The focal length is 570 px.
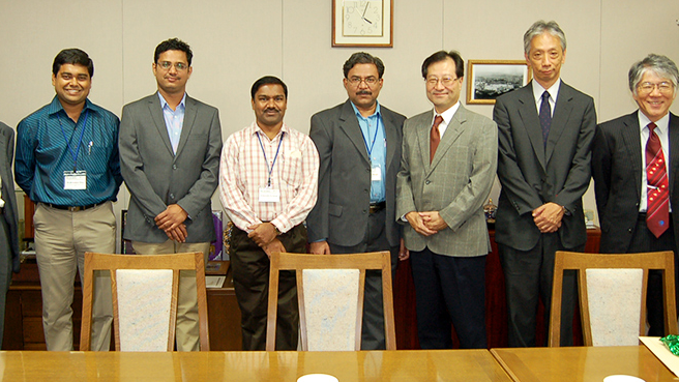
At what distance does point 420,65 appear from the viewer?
14.6ft

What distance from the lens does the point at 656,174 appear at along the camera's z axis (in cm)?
307

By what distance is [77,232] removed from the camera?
3136 mm

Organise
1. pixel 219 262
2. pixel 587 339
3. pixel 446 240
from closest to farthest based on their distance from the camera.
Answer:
pixel 587 339 < pixel 446 240 < pixel 219 262

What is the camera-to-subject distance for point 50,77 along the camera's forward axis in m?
4.39

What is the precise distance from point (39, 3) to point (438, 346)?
383 centimetres

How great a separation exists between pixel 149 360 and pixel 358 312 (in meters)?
0.83

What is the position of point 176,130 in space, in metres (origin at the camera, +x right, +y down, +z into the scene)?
(-0.94, -0.35, 3.26)

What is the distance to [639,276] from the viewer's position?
231cm

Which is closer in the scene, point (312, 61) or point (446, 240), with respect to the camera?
point (446, 240)

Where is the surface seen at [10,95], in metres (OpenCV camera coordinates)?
(-2.58, -0.75, 4.38)

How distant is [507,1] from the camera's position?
4450 mm

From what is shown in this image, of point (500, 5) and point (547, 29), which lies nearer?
point (547, 29)

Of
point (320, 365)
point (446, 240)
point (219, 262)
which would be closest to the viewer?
point (320, 365)

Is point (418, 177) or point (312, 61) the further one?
point (312, 61)

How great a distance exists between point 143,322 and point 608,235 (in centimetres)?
243

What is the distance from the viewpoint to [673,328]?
7.58 feet

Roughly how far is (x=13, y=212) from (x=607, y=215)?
3.22m

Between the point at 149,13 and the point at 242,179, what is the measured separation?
2.00 meters

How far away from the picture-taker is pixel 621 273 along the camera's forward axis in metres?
2.31

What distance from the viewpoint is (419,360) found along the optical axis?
72.4 inches

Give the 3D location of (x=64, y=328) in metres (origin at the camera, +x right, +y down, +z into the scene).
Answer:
(-1.58, 0.79, 3.23)

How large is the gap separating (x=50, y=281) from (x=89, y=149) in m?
0.78
